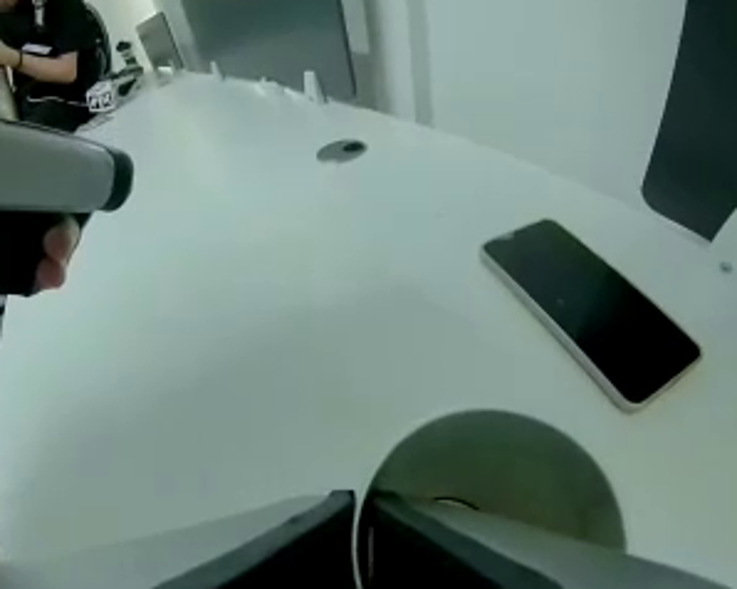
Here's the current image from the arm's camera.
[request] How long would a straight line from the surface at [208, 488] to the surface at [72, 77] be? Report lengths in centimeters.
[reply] About 150.1 cm, straight-line.
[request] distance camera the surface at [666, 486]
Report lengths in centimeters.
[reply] I'd say 15.7 cm.
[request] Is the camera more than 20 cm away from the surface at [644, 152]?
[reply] Yes
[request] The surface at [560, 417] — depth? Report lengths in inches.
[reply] The depth is 7.8 in.
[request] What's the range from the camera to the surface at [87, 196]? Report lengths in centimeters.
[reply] 12.3 cm or so.
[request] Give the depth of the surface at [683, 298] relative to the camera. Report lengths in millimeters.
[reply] I'd say 237 mm.
